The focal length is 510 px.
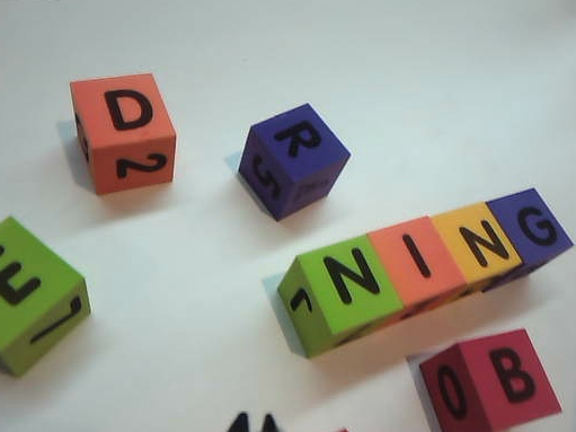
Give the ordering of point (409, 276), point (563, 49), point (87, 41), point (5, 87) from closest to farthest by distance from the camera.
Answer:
1. point (409, 276)
2. point (5, 87)
3. point (87, 41)
4. point (563, 49)

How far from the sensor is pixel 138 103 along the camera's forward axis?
0.323 m

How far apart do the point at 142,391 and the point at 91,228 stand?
10.8 cm

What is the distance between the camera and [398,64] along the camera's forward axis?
0.488m

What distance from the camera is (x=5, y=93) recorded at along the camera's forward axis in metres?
0.363

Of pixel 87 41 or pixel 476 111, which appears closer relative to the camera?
pixel 87 41

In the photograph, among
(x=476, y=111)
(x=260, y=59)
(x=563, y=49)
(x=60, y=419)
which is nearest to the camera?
(x=60, y=419)

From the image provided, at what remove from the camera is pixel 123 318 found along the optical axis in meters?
0.304

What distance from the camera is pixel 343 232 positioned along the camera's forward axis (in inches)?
14.73

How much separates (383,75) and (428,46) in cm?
7.6

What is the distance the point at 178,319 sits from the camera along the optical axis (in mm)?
311

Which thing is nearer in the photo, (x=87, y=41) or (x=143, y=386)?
(x=143, y=386)

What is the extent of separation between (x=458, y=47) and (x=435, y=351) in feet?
1.081

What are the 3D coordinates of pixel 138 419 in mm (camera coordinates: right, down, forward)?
(-81, 110, 278)

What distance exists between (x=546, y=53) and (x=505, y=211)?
0.300 m

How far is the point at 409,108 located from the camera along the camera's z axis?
0.461m

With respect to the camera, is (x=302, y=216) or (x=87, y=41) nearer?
(x=302, y=216)

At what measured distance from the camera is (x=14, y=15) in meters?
0.400

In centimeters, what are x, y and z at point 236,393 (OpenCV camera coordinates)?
(-3.0, 10.3, 29.7)

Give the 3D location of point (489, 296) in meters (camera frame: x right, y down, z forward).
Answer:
(0.151, 0.060, 0.378)

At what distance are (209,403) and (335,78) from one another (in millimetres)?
295

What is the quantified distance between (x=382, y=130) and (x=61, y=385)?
30.6 centimetres

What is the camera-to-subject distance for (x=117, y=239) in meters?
0.328
